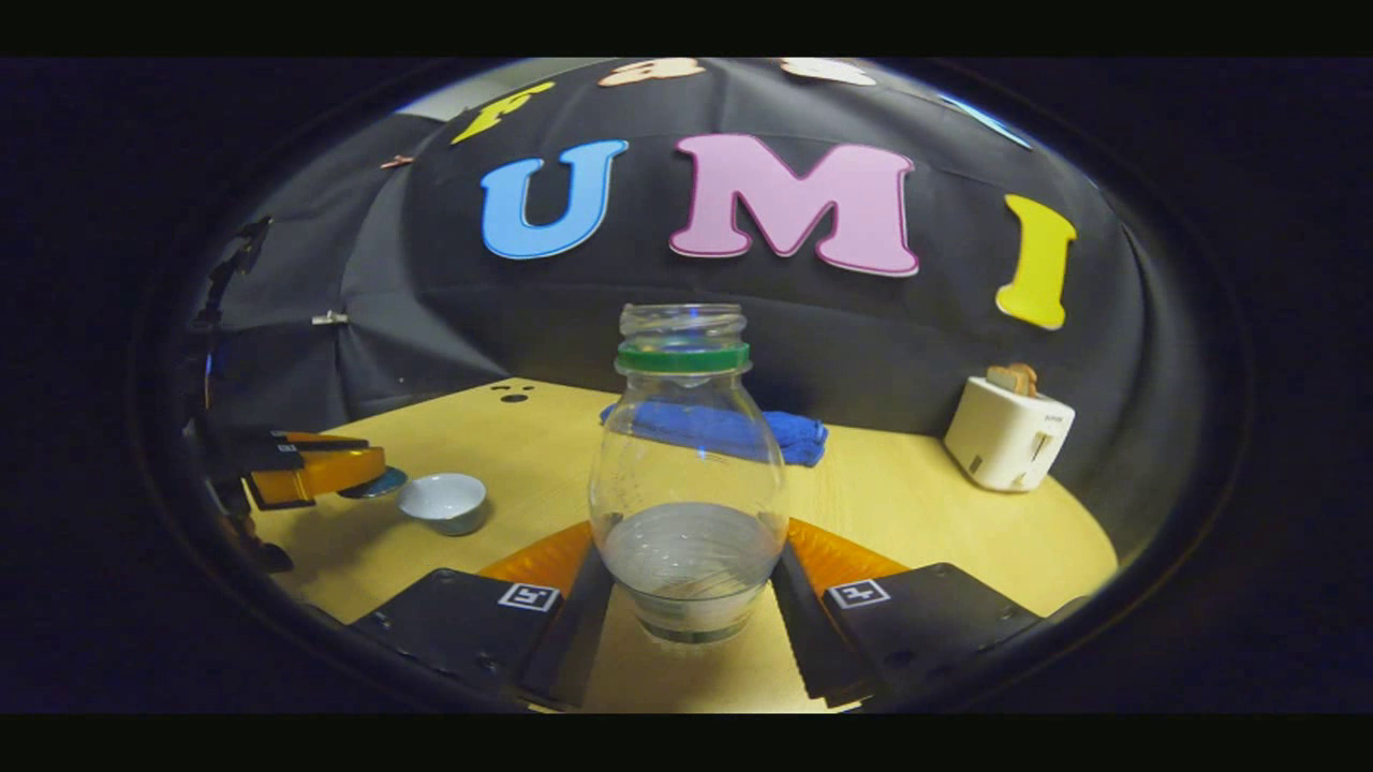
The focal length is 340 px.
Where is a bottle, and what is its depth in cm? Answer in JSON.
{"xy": [689, 510], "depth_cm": 8.7}
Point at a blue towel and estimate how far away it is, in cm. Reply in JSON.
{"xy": [712, 427], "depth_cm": 8.8}
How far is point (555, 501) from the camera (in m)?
0.28
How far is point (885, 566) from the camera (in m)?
0.09
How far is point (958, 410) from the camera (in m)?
0.42
